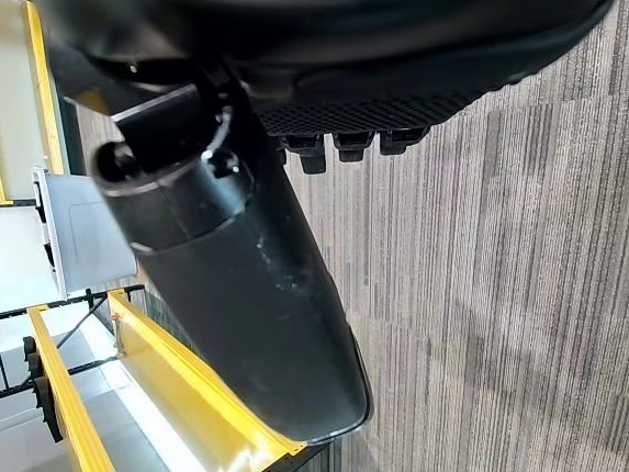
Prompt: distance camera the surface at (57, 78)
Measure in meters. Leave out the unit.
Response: 0.053

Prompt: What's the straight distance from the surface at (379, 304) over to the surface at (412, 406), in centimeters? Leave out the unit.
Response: 26.2

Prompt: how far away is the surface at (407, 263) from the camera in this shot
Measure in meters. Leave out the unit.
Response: 0.782

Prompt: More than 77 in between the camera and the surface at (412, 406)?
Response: No.

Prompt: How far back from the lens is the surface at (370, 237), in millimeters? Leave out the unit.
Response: 860

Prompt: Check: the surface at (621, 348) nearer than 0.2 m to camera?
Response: No.

